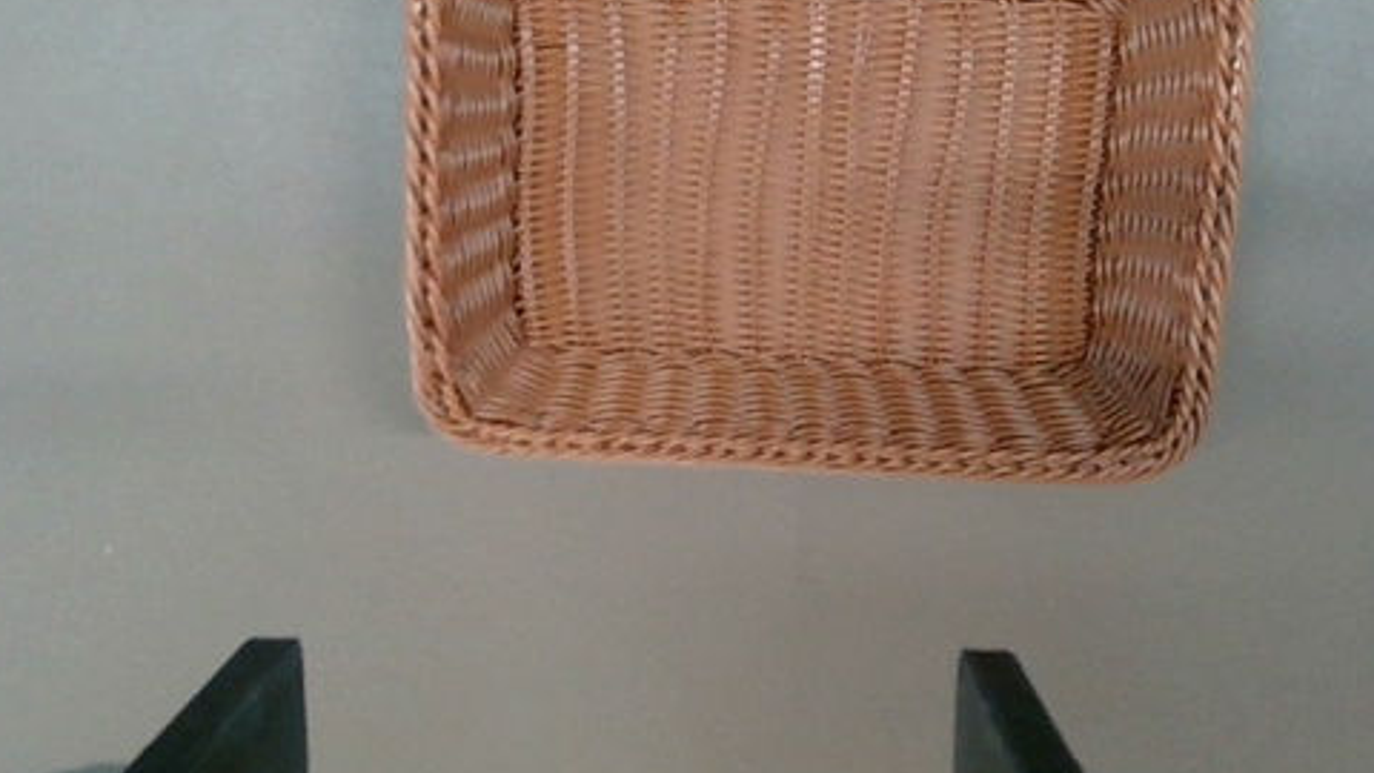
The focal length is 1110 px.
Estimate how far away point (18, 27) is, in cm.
51.2
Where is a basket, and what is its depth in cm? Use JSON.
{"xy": [802, 170], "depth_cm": 51.9}
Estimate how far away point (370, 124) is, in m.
0.520
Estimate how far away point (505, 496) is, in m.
0.550
